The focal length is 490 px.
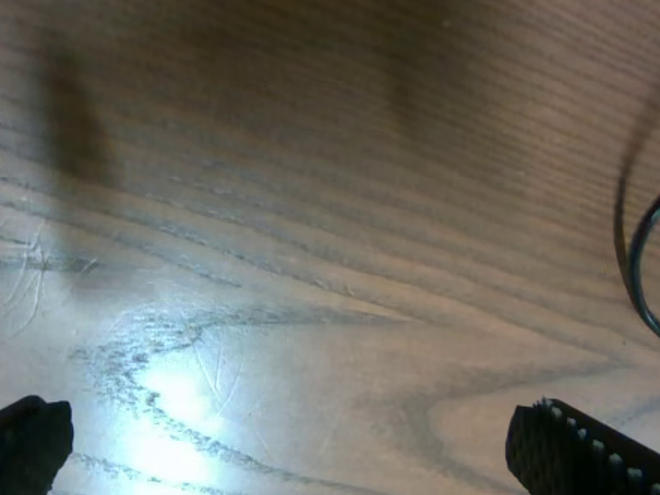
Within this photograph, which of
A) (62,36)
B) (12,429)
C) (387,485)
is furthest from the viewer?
(387,485)

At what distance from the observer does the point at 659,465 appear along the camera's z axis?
7.0 centimetres

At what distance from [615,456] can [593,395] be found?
0.551 feet

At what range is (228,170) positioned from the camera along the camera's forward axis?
14.7cm

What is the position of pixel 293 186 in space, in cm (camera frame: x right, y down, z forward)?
(-1.2, -1.9, 15.5)

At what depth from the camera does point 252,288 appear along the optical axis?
160 mm

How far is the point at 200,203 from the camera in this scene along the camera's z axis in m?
0.147

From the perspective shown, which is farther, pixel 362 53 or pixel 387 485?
pixel 387 485

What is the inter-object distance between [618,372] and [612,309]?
0.033 meters

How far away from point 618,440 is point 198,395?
12.8 cm

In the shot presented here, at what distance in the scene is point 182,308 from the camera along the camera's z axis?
0.155m

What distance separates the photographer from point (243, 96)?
0.142 m

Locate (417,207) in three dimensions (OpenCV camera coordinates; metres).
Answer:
(0.030, -0.014, 0.169)

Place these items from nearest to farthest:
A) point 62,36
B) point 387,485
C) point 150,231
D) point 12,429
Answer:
point 12,429
point 62,36
point 150,231
point 387,485

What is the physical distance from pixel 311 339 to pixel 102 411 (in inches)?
2.93

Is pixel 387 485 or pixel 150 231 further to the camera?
pixel 387 485

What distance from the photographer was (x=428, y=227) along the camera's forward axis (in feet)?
0.567

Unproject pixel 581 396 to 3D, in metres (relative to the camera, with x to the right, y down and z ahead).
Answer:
(0.109, 0.065, 0.218)

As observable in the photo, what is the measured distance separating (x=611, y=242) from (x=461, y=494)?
12.3 centimetres

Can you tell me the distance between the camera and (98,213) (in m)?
0.139

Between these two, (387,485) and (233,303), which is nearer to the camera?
(233,303)

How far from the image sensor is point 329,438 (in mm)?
186

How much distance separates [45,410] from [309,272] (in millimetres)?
94
